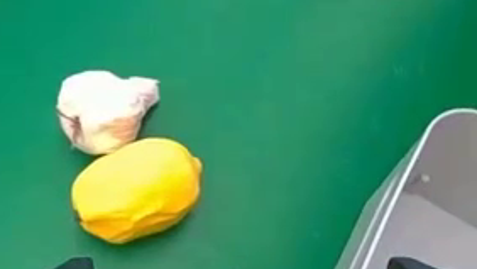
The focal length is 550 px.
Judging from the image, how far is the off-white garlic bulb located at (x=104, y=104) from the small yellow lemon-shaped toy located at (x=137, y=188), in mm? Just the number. 50
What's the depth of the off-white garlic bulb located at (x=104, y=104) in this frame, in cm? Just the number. 28.1
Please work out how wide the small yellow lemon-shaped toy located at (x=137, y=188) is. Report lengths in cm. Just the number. 4.4
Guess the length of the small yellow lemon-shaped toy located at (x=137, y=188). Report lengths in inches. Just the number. 2.7
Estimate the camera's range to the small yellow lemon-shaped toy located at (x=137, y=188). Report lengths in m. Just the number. 0.265
